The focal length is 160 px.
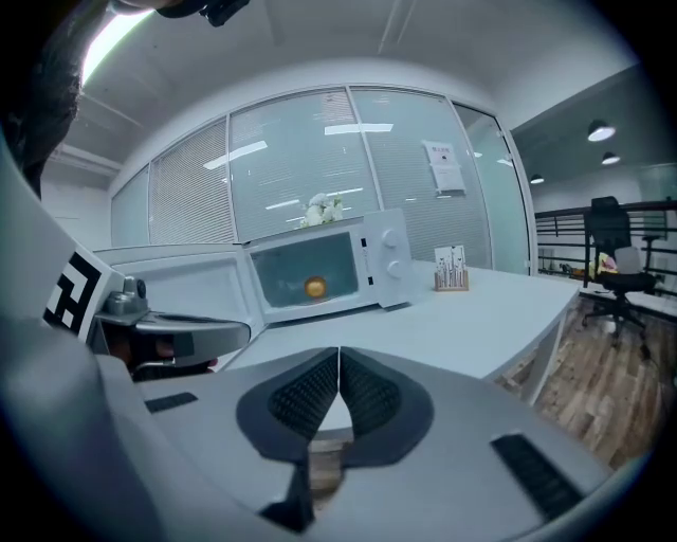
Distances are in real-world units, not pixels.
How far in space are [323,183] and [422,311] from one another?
1.041 meters

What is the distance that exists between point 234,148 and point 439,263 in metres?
1.596

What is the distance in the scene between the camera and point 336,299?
0.448 m

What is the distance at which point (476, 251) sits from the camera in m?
1.162

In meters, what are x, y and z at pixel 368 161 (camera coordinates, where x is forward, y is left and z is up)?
(1.047, -0.229, 0.795)

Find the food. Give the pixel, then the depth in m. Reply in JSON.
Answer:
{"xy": [314, 285], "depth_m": 0.458}

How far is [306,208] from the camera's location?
0.509m

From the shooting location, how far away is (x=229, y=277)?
336mm

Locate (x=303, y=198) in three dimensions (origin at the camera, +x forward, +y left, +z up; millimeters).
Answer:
(1056, 245, 491)

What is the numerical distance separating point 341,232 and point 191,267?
34.0 cm

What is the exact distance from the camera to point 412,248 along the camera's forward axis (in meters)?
1.132

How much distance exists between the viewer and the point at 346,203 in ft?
3.527

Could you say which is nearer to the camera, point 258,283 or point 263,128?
point 258,283

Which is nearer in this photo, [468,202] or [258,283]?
[258,283]

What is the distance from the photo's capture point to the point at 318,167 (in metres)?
1.037

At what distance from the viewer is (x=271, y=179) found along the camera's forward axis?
3.375ft

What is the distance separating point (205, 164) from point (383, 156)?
147.0cm
